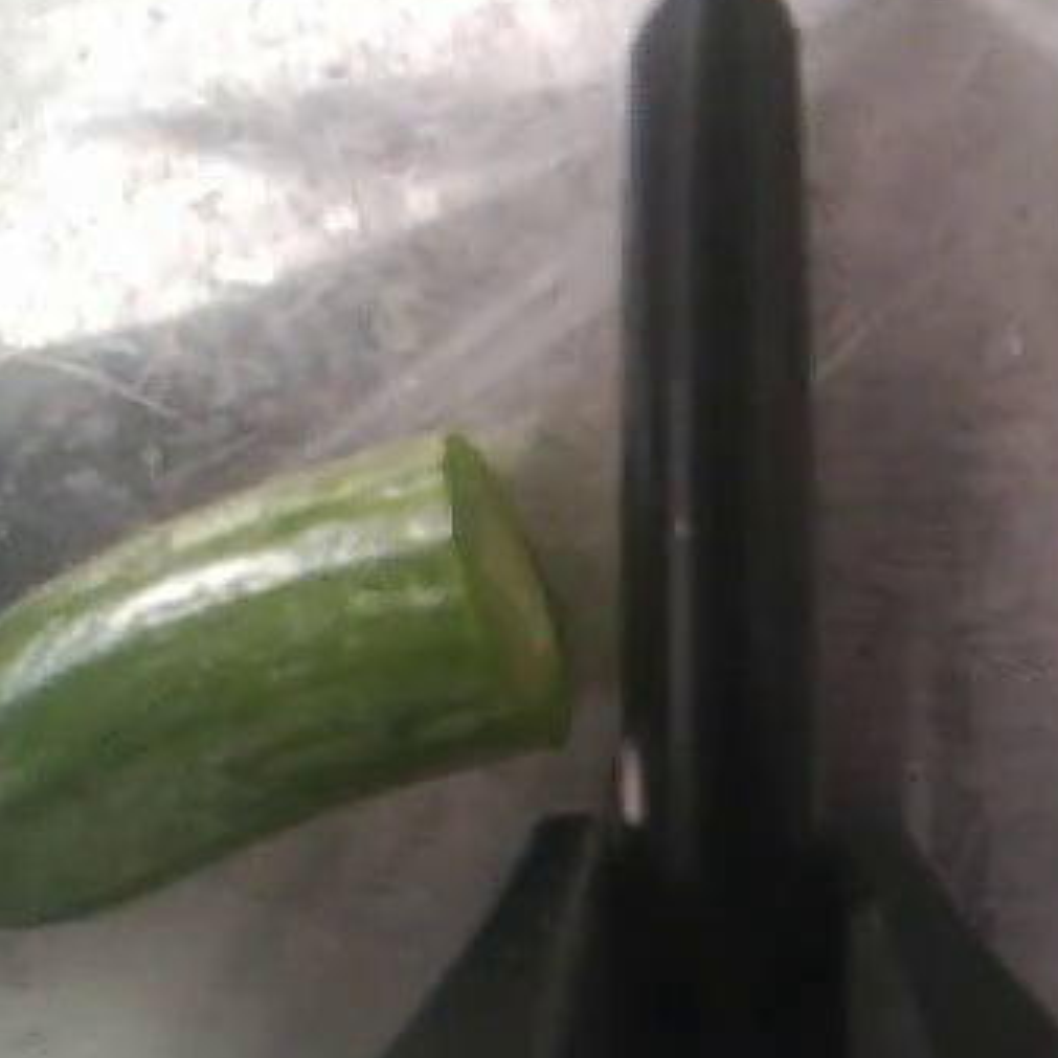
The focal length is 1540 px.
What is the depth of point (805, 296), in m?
0.121
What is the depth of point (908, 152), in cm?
13.0
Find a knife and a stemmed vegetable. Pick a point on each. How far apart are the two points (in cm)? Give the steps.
Knife: at (717, 400), depth ~ 11.6 cm
Stemmed vegetable: at (233, 685), depth ~ 11.1 cm
Difference in the image plane ~ 4.1 cm
Depth difference = 11.6 - 11.1 = 0.5 cm
Distance = sqrt(difference in the image plane**2 + depth difference**2) = sqrt(4.1**2 + 0.5**2) = 4.1 cm
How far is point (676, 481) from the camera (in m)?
0.116
